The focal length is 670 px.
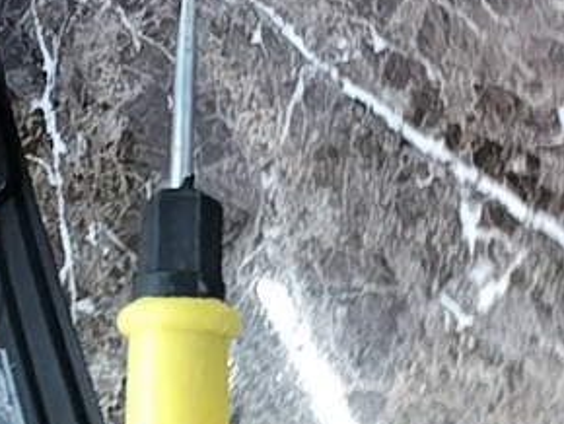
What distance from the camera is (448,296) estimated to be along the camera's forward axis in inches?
10.00

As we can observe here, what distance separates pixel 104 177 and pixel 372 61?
0.168 meters

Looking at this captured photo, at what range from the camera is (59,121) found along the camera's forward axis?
1.334ft

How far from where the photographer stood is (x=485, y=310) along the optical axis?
0.803ft

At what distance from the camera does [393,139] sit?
284 mm

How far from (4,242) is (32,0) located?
0.195 m

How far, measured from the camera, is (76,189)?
38.1cm

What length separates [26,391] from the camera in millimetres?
357

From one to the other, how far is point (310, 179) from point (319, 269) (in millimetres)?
42

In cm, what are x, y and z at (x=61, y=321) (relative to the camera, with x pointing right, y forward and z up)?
(-12.3, 35.7, -6.3)

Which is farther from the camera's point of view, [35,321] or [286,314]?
[35,321]

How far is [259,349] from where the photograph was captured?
0.289 metres

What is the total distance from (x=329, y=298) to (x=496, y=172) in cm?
8.6

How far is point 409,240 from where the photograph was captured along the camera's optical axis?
0.881 ft

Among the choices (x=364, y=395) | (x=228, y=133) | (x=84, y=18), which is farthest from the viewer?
(x=84, y=18)

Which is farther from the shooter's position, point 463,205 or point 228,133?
point 228,133

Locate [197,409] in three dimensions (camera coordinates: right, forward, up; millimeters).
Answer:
(-11, 89, -27)

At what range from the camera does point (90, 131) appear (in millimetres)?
388

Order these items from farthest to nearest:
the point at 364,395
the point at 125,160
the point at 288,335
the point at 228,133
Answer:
the point at 125,160 → the point at 228,133 → the point at 288,335 → the point at 364,395

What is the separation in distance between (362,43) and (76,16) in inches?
8.96

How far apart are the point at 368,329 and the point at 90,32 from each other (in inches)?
10.91

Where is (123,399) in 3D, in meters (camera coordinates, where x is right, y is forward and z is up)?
(-0.078, 0.320, -0.095)

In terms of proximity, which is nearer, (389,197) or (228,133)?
(389,197)
